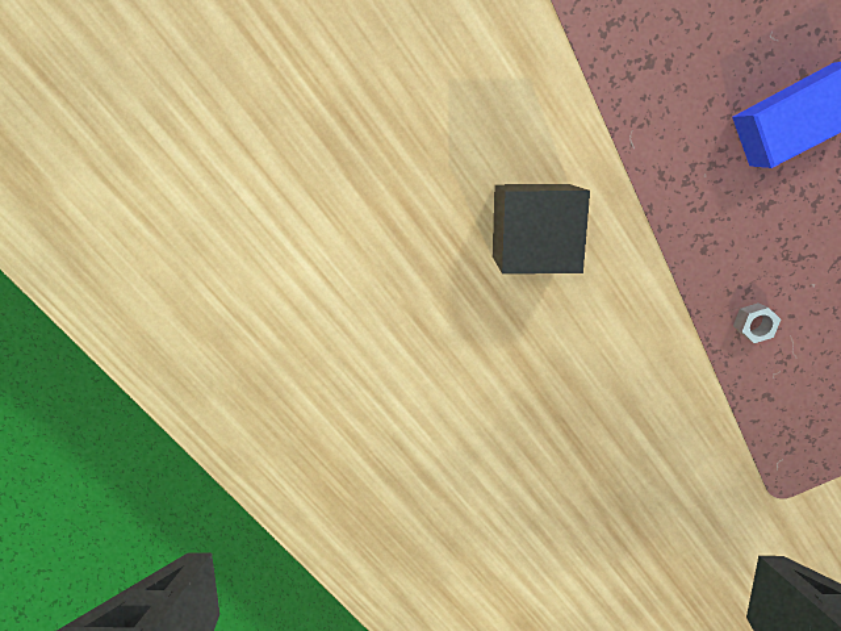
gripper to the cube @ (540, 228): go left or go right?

Right.

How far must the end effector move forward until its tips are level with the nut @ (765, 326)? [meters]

0.173 meters.

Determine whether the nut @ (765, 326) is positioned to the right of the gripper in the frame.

Yes.

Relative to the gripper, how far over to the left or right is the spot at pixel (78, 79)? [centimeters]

16.4 centimeters left.

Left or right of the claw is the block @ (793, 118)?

Right.

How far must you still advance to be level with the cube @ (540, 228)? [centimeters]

14.0 centimeters.

